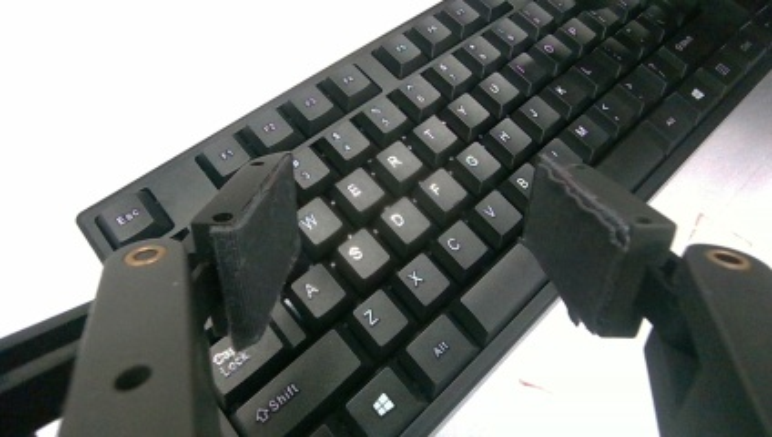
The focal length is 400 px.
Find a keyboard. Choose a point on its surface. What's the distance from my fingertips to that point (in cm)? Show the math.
Where the fingertips would meet: at (403, 201), depth ~ 10.8 cm
Keyboard: at (410, 164), depth ~ 14.6 cm
Ahead = object depth - fingertip depth = 14.6 - 10.8 = 3.8 cm
Right of the fingertips ~ 0.4 cm
Down from the fingertips ~ -1.5 cm
Straight-line distance = sqrt(ahead**2 + right**2 + down**2) = sqrt(3.8**2 + 0.4**2 + (-1.5)**2) = 4.1 cm
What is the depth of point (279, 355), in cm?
11.8
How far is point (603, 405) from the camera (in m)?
0.137
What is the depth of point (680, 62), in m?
0.182
